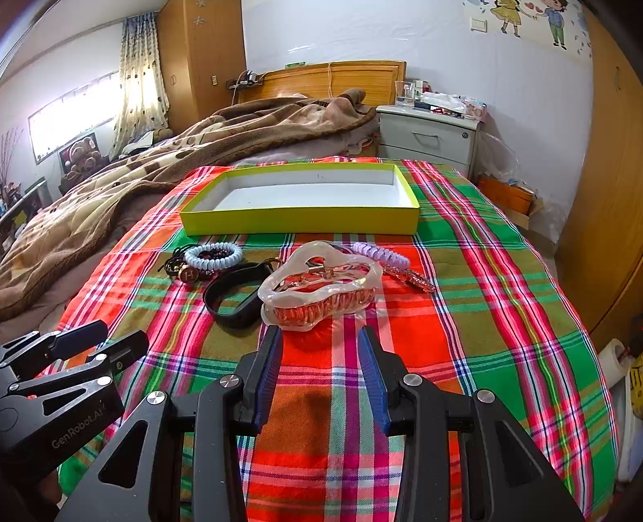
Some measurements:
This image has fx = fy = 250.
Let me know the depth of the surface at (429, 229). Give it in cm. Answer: 26.8 centimeters
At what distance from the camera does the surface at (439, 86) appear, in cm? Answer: 98.3 centimeters
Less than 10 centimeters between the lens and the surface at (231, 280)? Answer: no
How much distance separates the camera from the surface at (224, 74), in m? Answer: 1.555 meters
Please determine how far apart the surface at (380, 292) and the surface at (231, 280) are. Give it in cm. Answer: 12.7 centimeters
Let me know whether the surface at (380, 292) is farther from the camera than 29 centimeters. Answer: no
